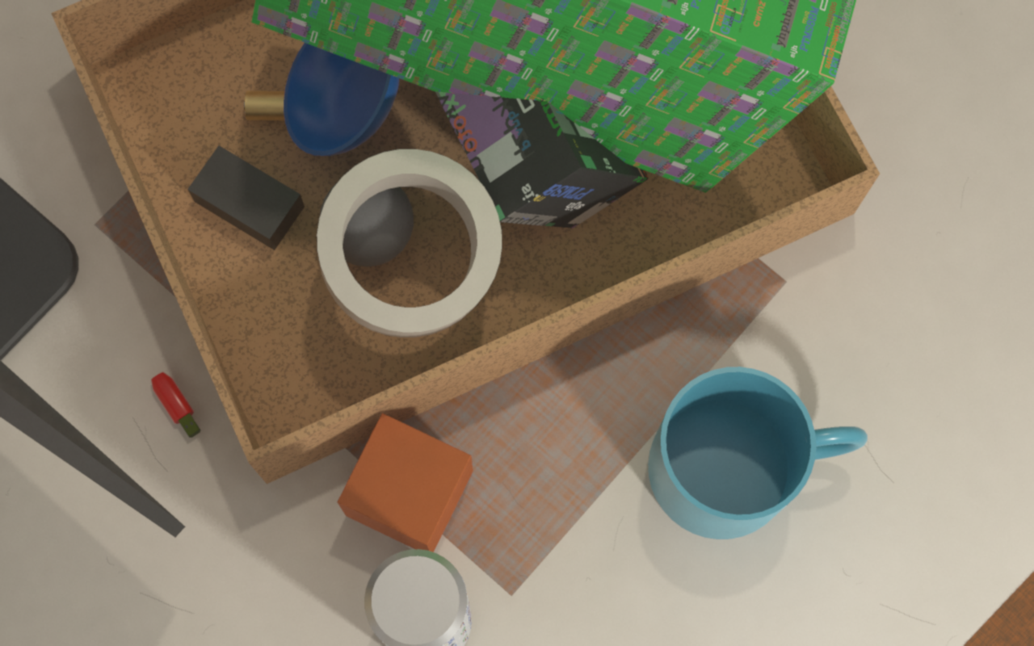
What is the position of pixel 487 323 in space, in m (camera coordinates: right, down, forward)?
(-0.018, 0.000, 1.037)

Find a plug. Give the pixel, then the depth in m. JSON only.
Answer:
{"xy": [174, 403], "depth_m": 1.016}

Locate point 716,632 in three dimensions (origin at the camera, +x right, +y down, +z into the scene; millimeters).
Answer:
(118, 182, 994)

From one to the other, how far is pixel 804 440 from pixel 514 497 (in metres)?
0.177

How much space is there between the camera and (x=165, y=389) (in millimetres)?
1018

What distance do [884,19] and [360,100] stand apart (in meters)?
0.344

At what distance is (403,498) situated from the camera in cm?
95.5

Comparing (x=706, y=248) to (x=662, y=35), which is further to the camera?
(x=706, y=248)

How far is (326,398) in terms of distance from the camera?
40.34 inches

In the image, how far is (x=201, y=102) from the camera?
107.2cm

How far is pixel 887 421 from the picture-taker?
1.027 m

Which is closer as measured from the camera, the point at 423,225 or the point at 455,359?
the point at 455,359

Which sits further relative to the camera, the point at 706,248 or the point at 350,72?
the point at 350,72

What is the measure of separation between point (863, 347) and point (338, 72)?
0.366 m

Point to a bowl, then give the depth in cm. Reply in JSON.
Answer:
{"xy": [334, 102], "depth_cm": 104.9}

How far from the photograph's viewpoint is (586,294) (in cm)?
104.3

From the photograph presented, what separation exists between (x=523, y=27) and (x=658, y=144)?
0.131 metres

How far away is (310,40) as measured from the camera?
0.975m

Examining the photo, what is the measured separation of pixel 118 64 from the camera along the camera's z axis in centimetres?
107.8
